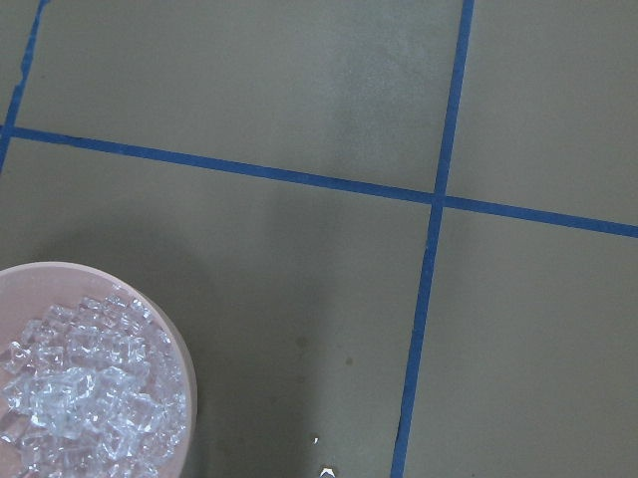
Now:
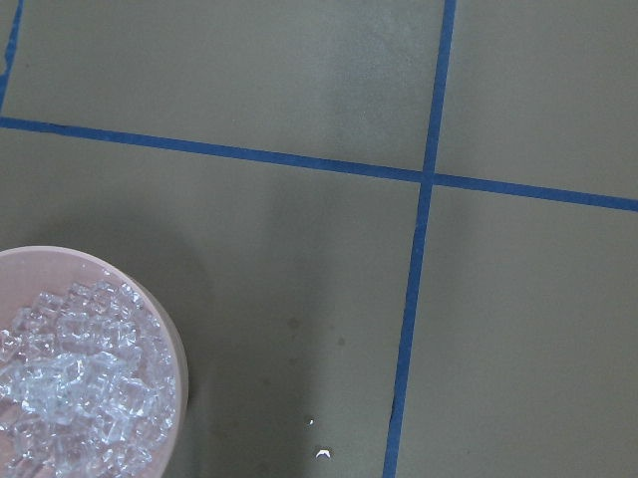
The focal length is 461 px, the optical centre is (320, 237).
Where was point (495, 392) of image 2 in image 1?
[502, 416]
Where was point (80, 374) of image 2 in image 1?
[89, 389]
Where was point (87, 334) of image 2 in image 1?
[96, 348]
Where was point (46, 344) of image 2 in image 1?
[55, 357]
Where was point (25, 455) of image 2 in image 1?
[31, 468]
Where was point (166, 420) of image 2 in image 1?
[174, 436]
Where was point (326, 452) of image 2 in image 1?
[329, 471]
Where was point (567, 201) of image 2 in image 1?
[577, 227]
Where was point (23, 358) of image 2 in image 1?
[32, 370]
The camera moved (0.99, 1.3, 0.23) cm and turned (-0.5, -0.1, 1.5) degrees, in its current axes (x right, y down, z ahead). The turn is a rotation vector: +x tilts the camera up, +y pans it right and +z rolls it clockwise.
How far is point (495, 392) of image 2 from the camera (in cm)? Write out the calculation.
Match in image 1: (502, 416)
Lens distortion: small
Without the rotation = (502, 416) rotated by (0.5, 0.1, -1.5) degrees = (507, 407)
Shift in y = 407 − 392 = 15 px
Pixels from centre = 407 − 237 = 170 px
Depth = (focal length × move down − pixels from centre × move ahead) / shift = (461 × 1.3 − 170 × 0.23) / 15 = (599.3 − 39.1) / 15 = 560.2 / 15 = 37.3 cm
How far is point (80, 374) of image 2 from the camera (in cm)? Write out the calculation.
Match in image 1: (89, 389)
Lens distortion: small
Without the rotation = (89, 389) rotated by (0.5, 0.1, -1.5) degrees = (95, 390)
Shift in y = 390 − 374 = 16 px
Pixels from centre = 390 − 237 = 153 px
Depth = (focal length × move down − pixels from centre × move ahead) / shift = (461 × 1.3 − 153 × 0.23) / 16 = (599.3 − 35.19) / 16 = 564.11 / 16 = 35.3 cm
